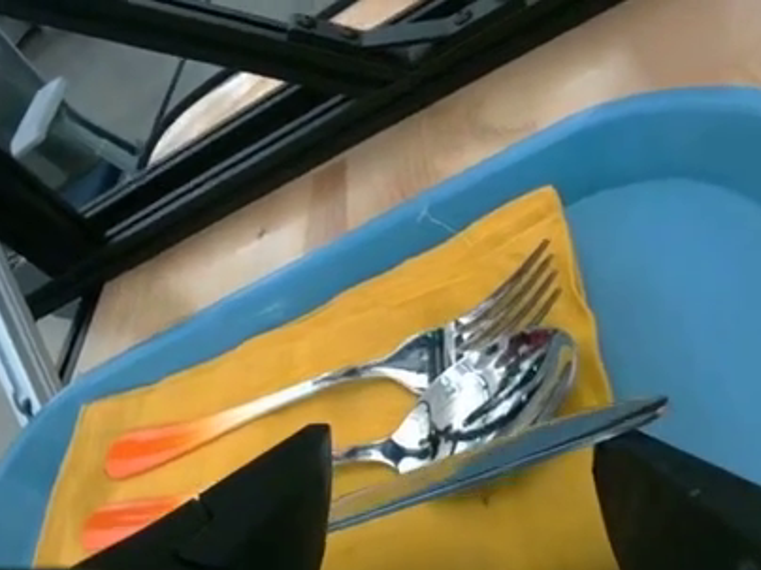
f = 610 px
Suppose the right side of the image were blacked out. Would the fork located at column 522, row 292 be hidden?
Options: yes | no
yes
After rotating the image 180 degrees, would the spoon located at column 494, row 384 be shown higher than the fork located at column 522, row 292?
Options: no | yes
yes
If I push the fork located at column 522, row 292 from its left side, will it move away from the centre or toward the centre of the photo?
Options: away from the centre | toward the centre
away from the centre
A graduated filter darkens the photo progressively toward its top edge. Which of the fork located at column 522, row 292 or the spoon located at column 494, row 384 gets darkened more?
Options: the spoon | the fork
the fork
